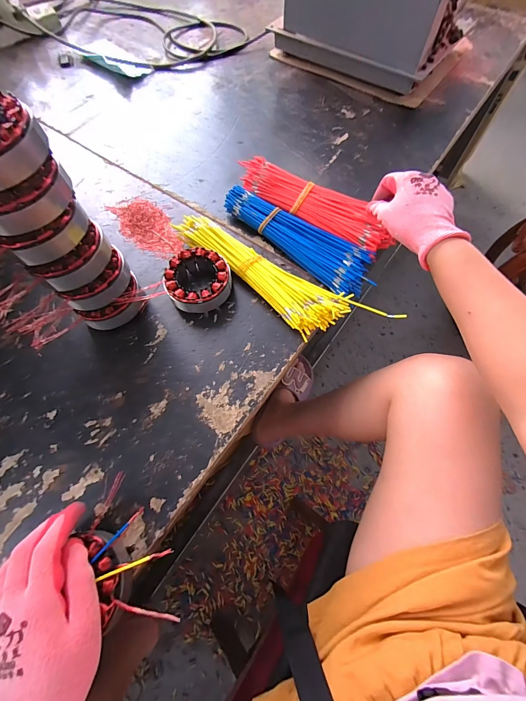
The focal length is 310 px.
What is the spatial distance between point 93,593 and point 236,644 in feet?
2.13

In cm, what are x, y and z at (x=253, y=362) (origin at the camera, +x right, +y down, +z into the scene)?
(-1.2, 1.6, 39.4)

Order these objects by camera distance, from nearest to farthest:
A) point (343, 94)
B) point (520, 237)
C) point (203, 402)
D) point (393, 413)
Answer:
point (203, 402), point (393, 413), point (343, 94), point (520, 237)

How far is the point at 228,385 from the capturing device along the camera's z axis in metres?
0.38

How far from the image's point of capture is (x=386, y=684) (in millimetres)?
287

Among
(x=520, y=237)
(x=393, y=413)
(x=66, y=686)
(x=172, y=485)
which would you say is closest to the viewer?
(x=66, y=686)

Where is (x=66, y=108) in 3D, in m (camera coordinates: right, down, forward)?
(-0.388, -0.477, 0.614)

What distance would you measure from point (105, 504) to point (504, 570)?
1.443ft

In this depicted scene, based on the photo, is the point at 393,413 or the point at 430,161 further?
the point at 430,161

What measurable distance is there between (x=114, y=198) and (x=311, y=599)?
67.6 cm

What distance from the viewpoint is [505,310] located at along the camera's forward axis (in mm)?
285

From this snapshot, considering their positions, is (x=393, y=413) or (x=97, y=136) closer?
(x=393, y=413)

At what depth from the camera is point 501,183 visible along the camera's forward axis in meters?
1.29

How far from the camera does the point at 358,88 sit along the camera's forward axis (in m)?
0.63

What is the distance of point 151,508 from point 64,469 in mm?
111

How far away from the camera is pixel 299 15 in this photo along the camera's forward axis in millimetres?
613

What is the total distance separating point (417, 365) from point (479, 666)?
0.979 feet

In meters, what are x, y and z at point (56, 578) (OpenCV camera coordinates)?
(-0.160, 0.177, 0.242)

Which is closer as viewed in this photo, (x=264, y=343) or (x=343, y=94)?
(x=264, y=343)

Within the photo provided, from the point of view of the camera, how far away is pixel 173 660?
0.71 metres

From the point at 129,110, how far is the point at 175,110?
92mm

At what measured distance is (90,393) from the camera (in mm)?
387

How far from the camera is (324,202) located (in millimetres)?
468
